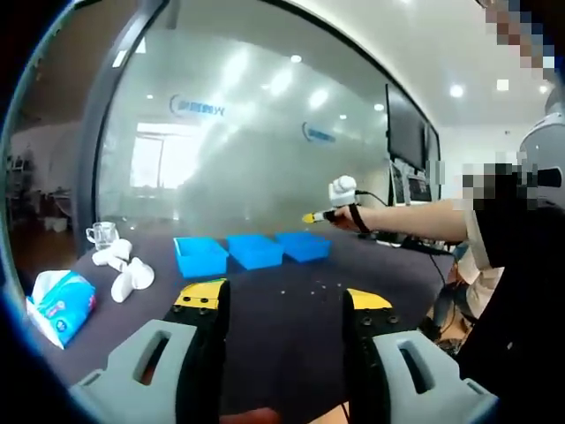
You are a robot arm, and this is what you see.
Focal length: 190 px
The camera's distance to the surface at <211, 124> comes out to 26.3 inches.
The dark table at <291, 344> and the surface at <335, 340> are 2.5 inches apart.
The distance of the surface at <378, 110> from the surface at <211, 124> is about 52.1 inches.
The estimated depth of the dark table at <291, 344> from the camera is 7.9 inches.
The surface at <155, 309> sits 8.5 inches from the camera.
